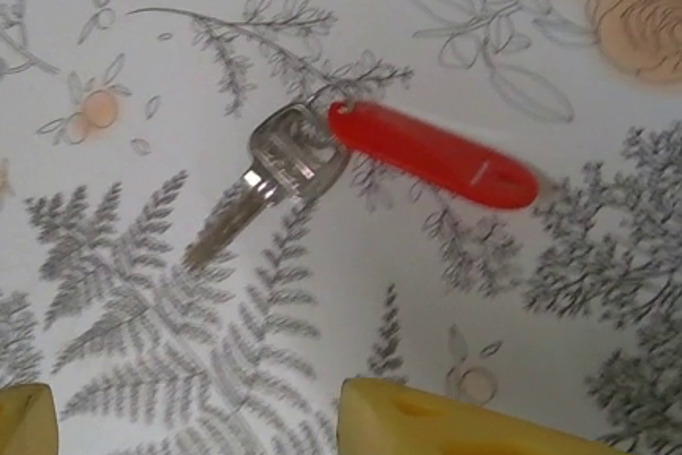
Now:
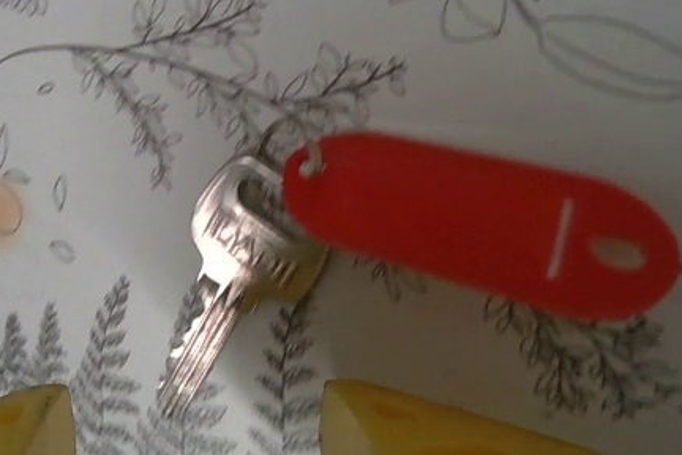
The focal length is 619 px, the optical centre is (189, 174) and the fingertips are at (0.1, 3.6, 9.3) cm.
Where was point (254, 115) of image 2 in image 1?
[310, 83]
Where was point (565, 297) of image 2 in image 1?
[477, 195]
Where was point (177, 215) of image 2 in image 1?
[237, 136]
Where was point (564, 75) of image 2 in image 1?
[499, 97]
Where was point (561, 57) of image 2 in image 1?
[501, 87]
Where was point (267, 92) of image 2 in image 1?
[323, 70]
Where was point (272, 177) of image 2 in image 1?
[310, 124]
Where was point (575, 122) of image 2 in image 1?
[500, 123]
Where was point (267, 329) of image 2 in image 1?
[279, 219]
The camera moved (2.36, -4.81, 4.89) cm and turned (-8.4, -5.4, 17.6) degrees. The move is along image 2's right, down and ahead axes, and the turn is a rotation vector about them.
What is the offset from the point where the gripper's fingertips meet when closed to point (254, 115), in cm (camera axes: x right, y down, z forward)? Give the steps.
Match in image 1: (310, 83)
Lens distortion: small
Without the rotation = (310, 83) rotated by (8.4, 5.4, -17.6) degrees = (327, -58)
Disparity in y = -58 - 115 = -173 px
Pixels from centre = -58 - 174 = -232 px
Depth = (focal length * move down - pixels from centre * move ahead) / disparity = (619 * (-4.81) - (-232) * 4.89) / (-173) = (-2977.39 - (-1134.48)) / (-173) = -1842.91 / (-173) = 10.7 cm
Right of the camera = (x - centre x) * depth / focal length = (254 - 189) * 10.7 / 619 = 1.1 cm
Down from the camera = (y - centre y) * depth / focal length = (115 - 174) * 10.7 / 619 = -1.0 cm
From the fingertips = (right, down, depth) - fingertips = (1.1, -1.0, 10.7) - (0.1, 3.6, 9.3) = (1.0, -4.6, 1.4) cm
Between the fingers? no
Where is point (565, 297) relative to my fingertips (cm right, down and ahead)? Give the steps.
Match in image 1: (477, 195)
Lens distortion: small
Without the rotation = (477, 195) rotated by (8.4, 5.4, -17.6) degrees = (534, 0)
Disparity in y = 0 - 297 = -297 px
Pixels from centre = 0 - 174 = -174 px
Depth = (focal length * move down - pixels from centre * move ahead) / disparity = (619 * (-4.81) - (-174) * 4.89) / (-297) = (-2977.39 - (-850.86)) / (-297) = -2126.53 / (-297) = 7.2 cm
Right of the camera = (x - centre x) * depth / focal length = (565 - 189) * 7.2 / 619 = 4.4 cm
Down from the camera = (y - centre y) * depth / focal length = (297 - 174) * 7.2 / 619 = 1.4 cm
From the fingertips = (right, down, depth) - fingertips = (4.4, 1.4, 7.2) - (0.1, 3.6, 9.3) = (4.3, -2.2, -2.1) cm
Between the fingers? no
